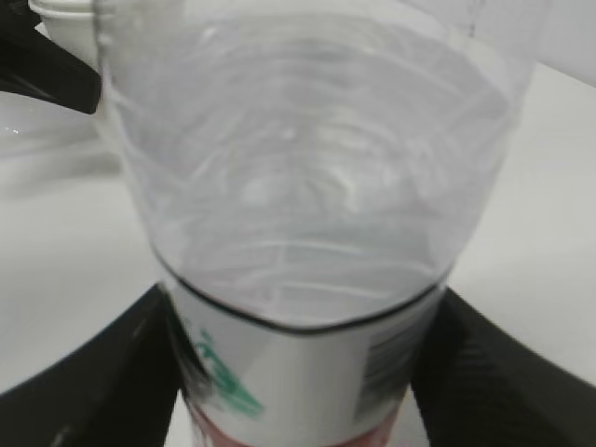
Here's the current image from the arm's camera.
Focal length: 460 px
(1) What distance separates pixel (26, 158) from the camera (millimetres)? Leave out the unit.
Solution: 304
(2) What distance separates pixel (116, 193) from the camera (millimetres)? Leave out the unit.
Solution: 279
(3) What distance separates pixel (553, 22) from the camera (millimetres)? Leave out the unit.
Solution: 445
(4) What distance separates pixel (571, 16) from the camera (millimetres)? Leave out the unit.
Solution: 430
